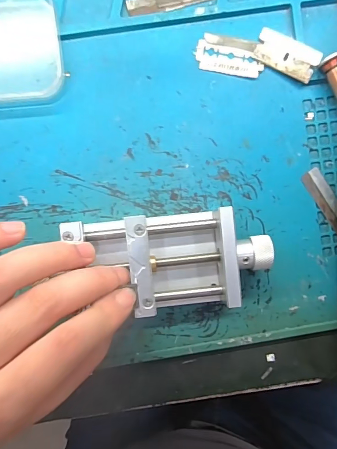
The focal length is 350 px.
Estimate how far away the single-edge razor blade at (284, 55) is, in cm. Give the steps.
Edge pixels: (258, 35), (319, 64)
True size ≈ 4.2 cm
Size in the image = √((319 - 258)² + (64 - 35)²) = 68 px
Depth = focal length · true size / size in the image = 350 · 4.2 / 68 = 21.6 cm
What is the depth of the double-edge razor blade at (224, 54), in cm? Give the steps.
Edge pixels: (195, 48), (260, 74)
True size ≈ 4.4 cm
Size in the image = √((260 - 195)² + (74 - 48)²) = 70 px
Depth = focal length · true size / size in the image = 350 · 4.4 / 70 = 22.0 cm
